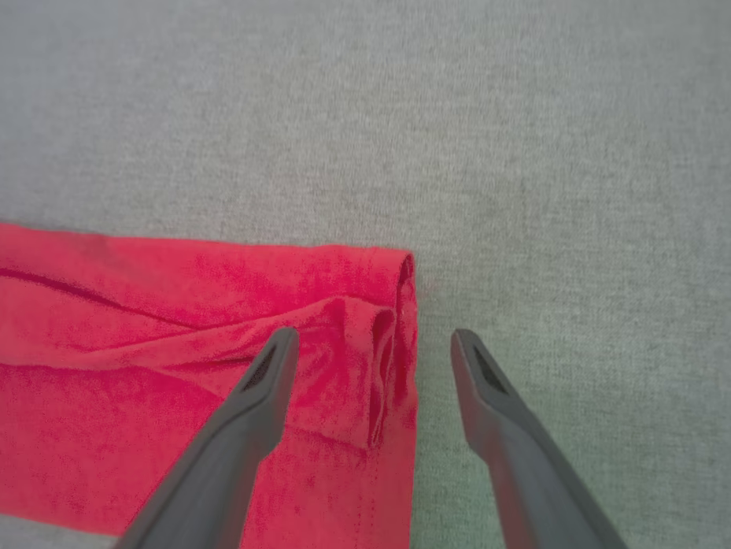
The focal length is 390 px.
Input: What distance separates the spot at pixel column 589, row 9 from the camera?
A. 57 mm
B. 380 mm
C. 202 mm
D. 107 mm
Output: C. 202 mm
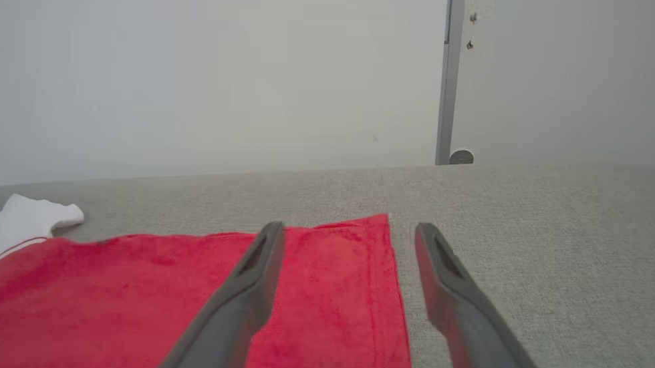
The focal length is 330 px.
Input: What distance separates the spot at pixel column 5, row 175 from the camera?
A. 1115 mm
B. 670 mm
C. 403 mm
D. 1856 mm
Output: B. 670 mm
